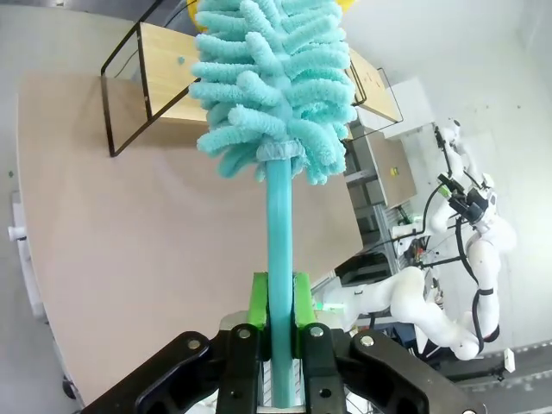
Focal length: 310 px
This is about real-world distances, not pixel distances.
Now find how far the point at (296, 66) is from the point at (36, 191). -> 1.6 ft
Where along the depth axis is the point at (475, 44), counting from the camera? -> 8.6 ft
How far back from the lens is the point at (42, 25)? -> 3.1 ft
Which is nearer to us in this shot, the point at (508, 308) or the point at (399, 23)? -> the point at (399, 23)
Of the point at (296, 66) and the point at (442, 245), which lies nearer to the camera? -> the point at (296, 66)
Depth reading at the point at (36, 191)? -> 1.3 ft
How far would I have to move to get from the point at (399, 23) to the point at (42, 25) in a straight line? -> 8.7 ft
